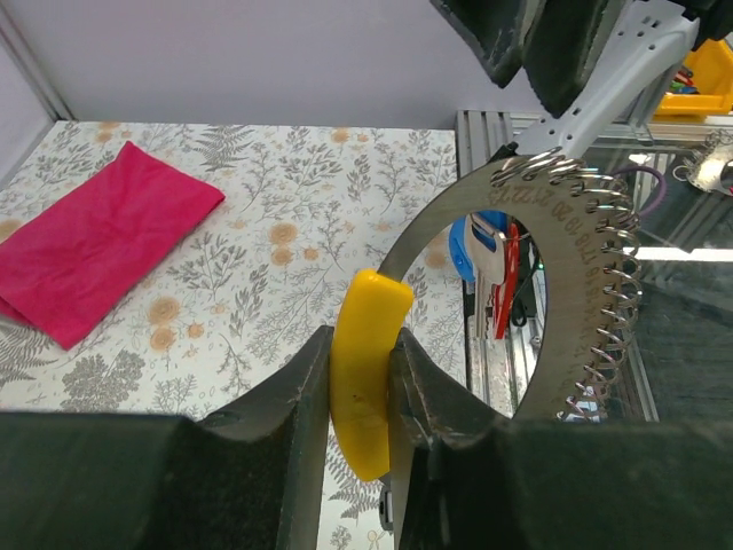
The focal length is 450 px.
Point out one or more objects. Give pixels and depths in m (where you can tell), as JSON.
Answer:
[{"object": "red cloth", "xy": [93, 245], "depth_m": 0.586}, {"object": "keyring", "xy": [573, 229]}]

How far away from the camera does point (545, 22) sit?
15.0 cm

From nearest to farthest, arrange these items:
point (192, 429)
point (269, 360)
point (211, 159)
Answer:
point (192, 429) < point (269, 360) < point (211, 159)

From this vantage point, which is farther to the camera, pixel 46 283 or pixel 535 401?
pixel 46 283

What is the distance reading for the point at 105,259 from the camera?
1.876 feet

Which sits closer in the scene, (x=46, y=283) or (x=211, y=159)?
(x=46, y=283)

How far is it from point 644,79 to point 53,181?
811 mm

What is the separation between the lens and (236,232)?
0.62 m

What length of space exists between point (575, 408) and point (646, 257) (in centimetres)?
52.8

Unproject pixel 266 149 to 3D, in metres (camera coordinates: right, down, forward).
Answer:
(-0.168, -0.214, 0.724)

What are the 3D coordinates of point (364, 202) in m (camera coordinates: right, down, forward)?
(-0.007, -0.114, 0.647)

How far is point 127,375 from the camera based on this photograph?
0.50 m

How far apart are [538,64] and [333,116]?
697mm

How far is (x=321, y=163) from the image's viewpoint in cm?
70.0

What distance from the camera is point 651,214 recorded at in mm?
623

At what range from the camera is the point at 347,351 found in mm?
114

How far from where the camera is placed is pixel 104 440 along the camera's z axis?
0.03 meters

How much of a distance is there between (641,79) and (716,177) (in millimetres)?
334
